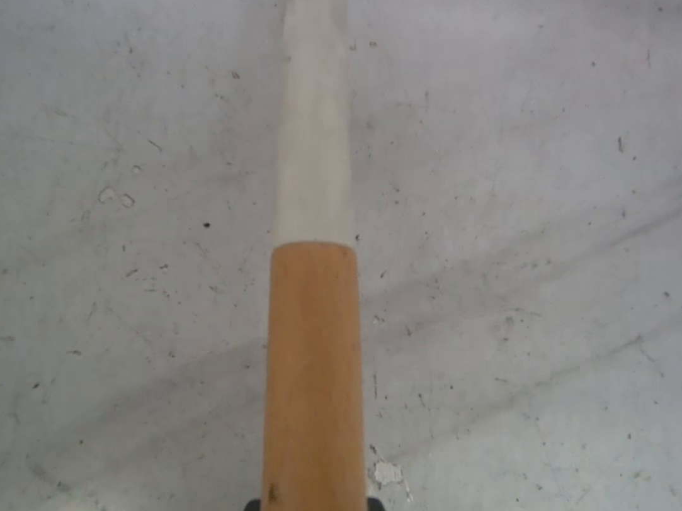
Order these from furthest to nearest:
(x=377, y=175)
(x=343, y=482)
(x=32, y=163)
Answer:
(x=377, y=175)
(x=32, y=163)
(x=343, y=482)

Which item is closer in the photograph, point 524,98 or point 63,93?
point 63,93

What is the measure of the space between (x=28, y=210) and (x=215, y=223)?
46 mm

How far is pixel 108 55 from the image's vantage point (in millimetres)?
106

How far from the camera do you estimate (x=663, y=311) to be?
154 millimetres

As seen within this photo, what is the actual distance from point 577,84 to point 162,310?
0.476ft

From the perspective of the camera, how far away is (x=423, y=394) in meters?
0.127

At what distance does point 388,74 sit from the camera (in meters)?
0.129

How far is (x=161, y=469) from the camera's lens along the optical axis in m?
0.104

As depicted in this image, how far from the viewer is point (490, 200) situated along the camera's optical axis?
137mm

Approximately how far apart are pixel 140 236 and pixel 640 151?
0.529 feet

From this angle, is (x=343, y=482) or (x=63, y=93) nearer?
(x=343, y=482)

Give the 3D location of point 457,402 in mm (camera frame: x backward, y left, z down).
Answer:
(-130, -34, 42)

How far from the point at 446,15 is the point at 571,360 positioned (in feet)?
0.355

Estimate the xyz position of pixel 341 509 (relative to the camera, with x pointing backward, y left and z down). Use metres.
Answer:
(-0.074, 0.000, 0.042)

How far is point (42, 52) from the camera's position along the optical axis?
0.333ft

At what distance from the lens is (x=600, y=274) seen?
147mm

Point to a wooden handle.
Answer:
[310,387]
